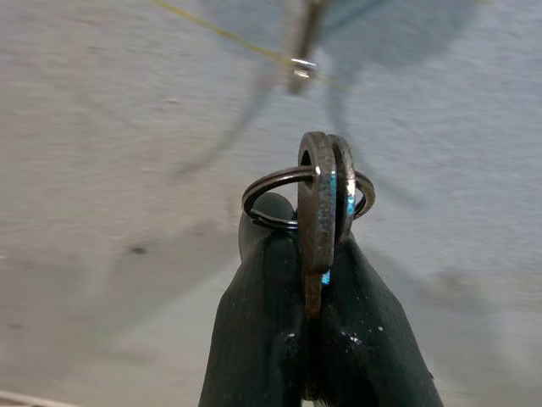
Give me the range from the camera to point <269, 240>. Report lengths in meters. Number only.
0.077
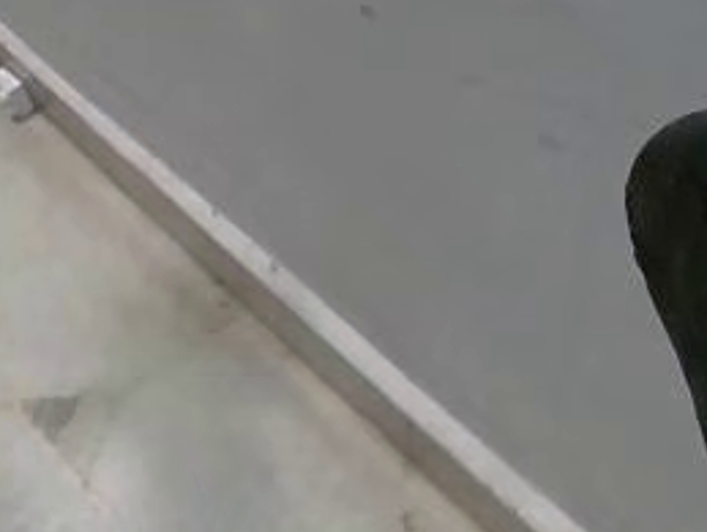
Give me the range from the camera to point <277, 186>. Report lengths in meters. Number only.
0.652
